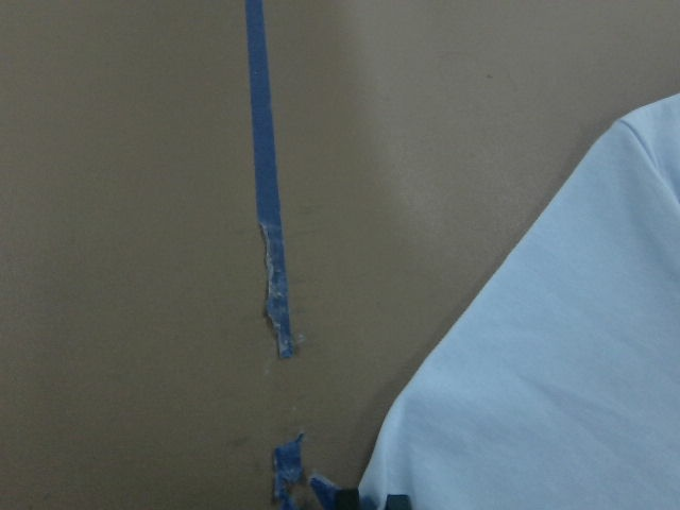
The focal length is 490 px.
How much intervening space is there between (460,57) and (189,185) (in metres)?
0.161

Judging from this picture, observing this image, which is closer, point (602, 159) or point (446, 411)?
point (446, 411)

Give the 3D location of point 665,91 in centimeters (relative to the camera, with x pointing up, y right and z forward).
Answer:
(8.9, 17.5, 26.4)

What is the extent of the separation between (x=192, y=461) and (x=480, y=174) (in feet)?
0.553

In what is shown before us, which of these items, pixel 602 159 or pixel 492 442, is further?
pixel 602 159

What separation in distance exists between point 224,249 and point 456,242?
97mm

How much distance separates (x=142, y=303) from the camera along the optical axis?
18.9 cm

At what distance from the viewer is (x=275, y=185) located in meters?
0.220

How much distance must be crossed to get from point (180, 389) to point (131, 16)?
21.4 cm

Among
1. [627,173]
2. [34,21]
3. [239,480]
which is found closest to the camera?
[239,480]

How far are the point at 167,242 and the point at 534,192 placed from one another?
163 mm

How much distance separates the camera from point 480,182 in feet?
0.744

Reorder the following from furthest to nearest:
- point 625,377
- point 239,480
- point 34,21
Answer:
point 34,21 > point 625,377 > point 239,480

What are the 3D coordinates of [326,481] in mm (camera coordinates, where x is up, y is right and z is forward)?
(-73, -5, 161)

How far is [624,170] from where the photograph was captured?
0.231 meters

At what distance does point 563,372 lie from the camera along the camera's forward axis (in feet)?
0.600

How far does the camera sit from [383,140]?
23.6cm

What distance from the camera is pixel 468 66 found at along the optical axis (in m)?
0.265

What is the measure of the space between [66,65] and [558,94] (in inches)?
10.02

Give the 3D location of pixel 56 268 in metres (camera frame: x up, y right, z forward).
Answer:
(-0.004, -0.112, 0.195)

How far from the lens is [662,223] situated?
8.64 inches

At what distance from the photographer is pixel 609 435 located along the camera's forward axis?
17.3cm

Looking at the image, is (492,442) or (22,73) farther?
(22,73)
